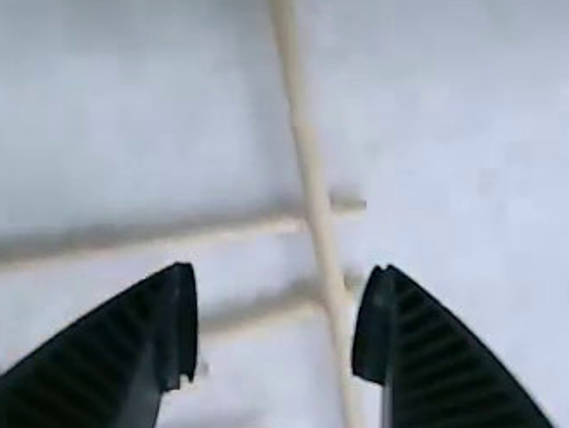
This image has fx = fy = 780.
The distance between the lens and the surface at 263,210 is 0.18 metres.
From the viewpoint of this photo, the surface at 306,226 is 0.18 metres away.
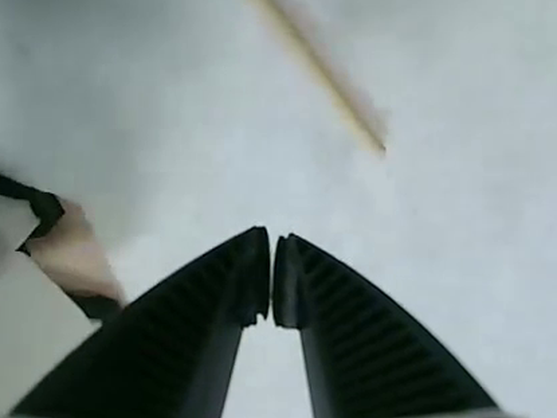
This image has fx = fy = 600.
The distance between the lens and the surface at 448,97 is 0.15 metres.
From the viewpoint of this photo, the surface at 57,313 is 0.21 metres away.
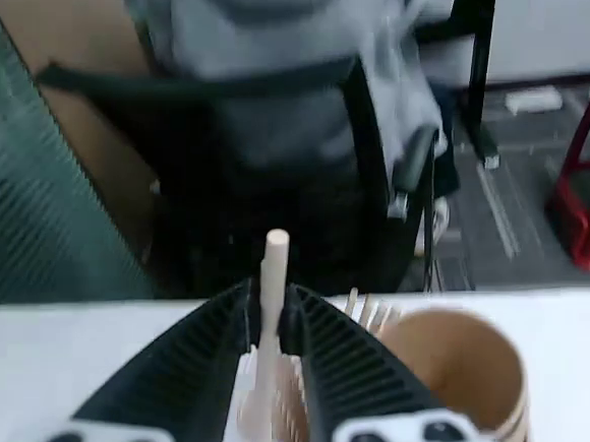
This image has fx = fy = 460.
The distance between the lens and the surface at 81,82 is 0.62 metres.
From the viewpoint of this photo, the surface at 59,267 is 1.02 metres away.
